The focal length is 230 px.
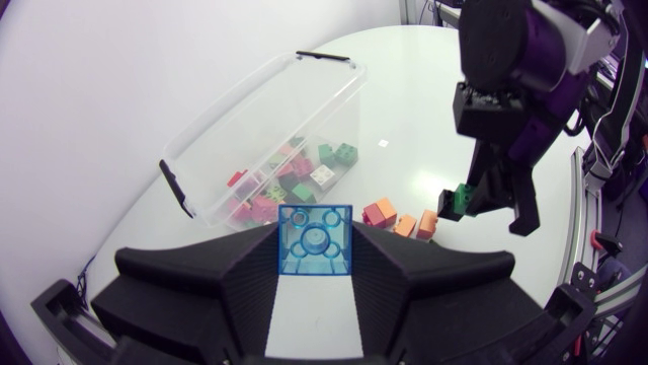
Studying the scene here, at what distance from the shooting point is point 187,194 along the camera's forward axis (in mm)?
223

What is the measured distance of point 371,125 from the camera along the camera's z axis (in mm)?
461

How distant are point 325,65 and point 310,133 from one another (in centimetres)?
14.9

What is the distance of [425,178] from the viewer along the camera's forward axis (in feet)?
1.155

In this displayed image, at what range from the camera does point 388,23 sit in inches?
42.34

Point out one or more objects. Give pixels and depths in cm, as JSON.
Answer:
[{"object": "container", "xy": [263, 132], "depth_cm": 40.9}, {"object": "orange brick", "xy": [428, 224], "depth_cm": 27.5}, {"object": "heaped bricks", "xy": [289, 183], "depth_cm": 28.0}, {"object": "blue brick", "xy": [315, 251], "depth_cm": 9.8}, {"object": "red brick", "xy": [380, 215], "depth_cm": 30.4}]

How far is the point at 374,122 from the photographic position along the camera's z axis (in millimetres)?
463

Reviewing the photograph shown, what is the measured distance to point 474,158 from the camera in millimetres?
212

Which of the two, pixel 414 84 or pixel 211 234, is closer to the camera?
pixel 211 234

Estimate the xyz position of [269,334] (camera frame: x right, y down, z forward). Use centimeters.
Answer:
(-6.3, 23.9, 25.8)

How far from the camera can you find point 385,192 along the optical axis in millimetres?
359

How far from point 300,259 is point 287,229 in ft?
0.048

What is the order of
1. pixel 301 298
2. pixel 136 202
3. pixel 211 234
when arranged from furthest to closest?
pixel 136 202
pixel 211 234
pixel 301 298

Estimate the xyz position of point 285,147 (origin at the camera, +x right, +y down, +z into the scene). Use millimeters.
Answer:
(-29, -18, 227)

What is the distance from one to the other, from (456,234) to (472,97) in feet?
0.743

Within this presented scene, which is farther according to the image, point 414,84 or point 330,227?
point 414,84

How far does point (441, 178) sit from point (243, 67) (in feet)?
1.999

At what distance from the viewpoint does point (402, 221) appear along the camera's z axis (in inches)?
11.44
